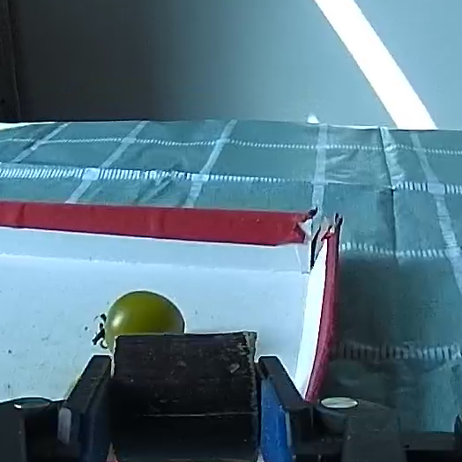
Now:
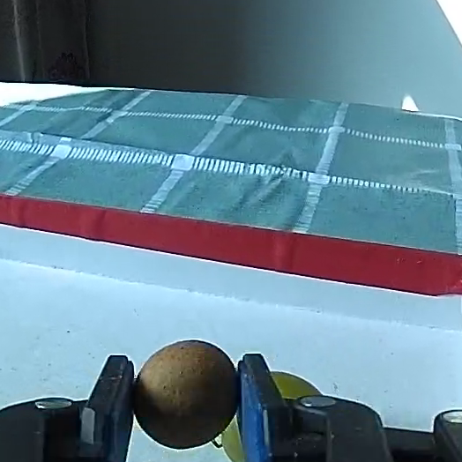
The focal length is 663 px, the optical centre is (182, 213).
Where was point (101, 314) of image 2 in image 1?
[24, 278]
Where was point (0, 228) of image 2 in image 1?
out of view
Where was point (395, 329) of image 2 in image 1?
[246, 273]
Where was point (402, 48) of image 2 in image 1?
[304, 73]
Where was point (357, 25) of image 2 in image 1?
[262, 54]
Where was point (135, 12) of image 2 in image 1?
[60, 57]
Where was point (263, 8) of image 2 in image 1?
[176, 46]
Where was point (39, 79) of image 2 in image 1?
out of view
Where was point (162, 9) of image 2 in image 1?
[85, 53]
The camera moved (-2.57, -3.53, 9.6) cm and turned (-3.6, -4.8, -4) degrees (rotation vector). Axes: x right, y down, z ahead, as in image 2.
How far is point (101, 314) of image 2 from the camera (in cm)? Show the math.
Same point in image 1: (24, 278)
Lens distortion: small
With the camera's turn undone = (24, 278) rotated by (3.6, 4.8, 4) degrees = (80, 226)
Shift in y = 226 − 314 = -88 px
Pixels from centre = 226 − 213 = 13 px
Depth = (focal length × move down − pixels from centre × move ahead) ÷ shift = (663 × (-3.53) − 13 × 9.6) ÷ (-88) = (-2340.39 − 124.8) ÷ (-88) = -2465.19 ÷ (-88) = 28.0 cm
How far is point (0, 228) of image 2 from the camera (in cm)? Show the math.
Same point in image 1: out of view, so can't triangulate
Estimated depth ≈ 32.4 cm
